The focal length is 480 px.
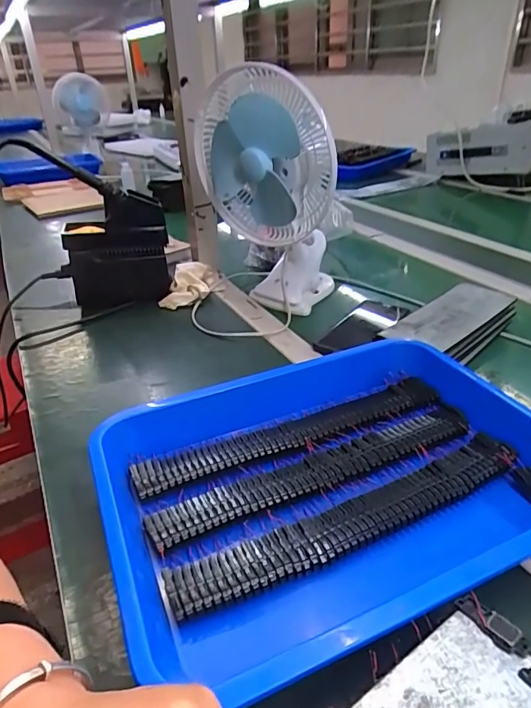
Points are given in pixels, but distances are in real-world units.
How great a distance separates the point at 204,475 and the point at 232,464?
0.028 metres

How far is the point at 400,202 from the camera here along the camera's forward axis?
1456 millimetres

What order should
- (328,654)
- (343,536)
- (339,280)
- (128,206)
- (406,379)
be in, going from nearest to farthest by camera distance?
(328,654)
(343,536)
(406,379)
(128,206)
(339,280)

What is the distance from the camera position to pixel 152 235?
2.400ft

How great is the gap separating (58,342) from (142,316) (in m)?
0.126

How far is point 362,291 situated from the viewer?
78.7 cm

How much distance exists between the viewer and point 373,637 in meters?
0.262

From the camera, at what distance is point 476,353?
23.33 inches

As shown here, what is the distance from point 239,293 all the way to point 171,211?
0.608 meters

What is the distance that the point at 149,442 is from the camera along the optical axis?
44.1cm

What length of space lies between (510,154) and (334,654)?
4.428ft

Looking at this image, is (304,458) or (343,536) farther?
(304,458)

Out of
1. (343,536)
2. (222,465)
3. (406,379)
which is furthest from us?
(406,379)

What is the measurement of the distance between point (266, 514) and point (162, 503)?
3.43 inches

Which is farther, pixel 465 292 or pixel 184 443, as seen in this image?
pixel 465 292

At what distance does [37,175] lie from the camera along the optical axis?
186.3 cm

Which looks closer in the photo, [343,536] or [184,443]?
[343,536]

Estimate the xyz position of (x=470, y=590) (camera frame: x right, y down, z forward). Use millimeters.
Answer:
(122, 141, 283)

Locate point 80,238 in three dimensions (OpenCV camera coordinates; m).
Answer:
(-0.283, -0.176, 0.726)

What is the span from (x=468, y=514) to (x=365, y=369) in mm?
185

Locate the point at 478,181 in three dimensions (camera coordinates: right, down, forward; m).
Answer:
(0.610, -0.495, 1.366)

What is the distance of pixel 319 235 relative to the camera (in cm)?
74.0

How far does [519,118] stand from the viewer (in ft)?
3.979
